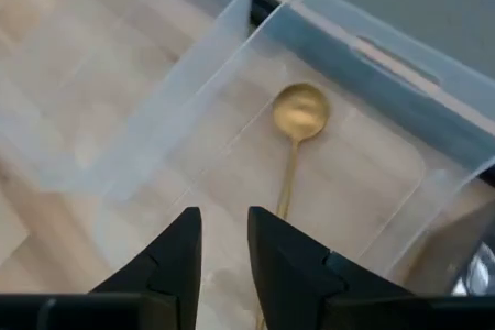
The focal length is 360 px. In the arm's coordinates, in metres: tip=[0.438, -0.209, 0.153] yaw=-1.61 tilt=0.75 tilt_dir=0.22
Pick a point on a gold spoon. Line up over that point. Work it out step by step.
Gold spoon: pixel (296, 139)
Going straight down, the gripper lands at: (260, 261)
Offset right in the image ≈ 0.031 m
Offset up in the image ≈ 0.082 m
Image right, in the arm's axes = (cos(yaw), sin(yaw)) = (cos(-1.61), sin(-1.61)) = (-0.039, -0.999)
Image up, in the arm's axes = (-sin(yaw), cos(yaw)) = (0.999, -0.039)
Move = offset right × image right + offset up × image up = 0.031 × (-0.039, -0.999) + 0.082 × (0.999, -0.039) = (0.081, -0.034) m
New position = tip + move = (0.438, -0.209) + (0.081, -0.034) = (0.519, -0.243) m
Length of the move = √(0.081² + (-0.034)²) = 0.088 m
Lined up before moving (within 0.02 m)? 0.088 ≥ 0.02, so no
